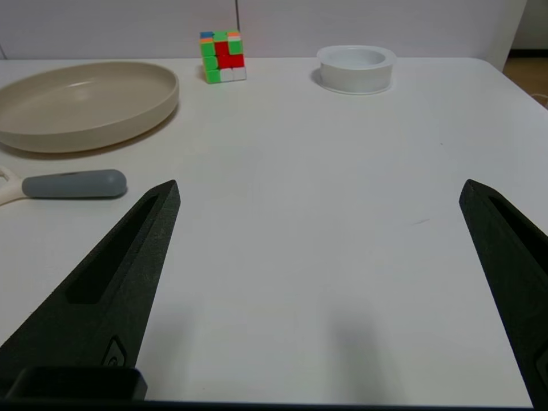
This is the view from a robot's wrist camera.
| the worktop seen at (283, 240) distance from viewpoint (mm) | 275 |
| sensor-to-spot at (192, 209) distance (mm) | 306 |
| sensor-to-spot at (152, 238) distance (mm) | 104 |
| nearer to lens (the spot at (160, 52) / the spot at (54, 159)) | spot at (54, 159) |
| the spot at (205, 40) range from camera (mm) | 498 |
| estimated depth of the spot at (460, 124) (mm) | 409 |
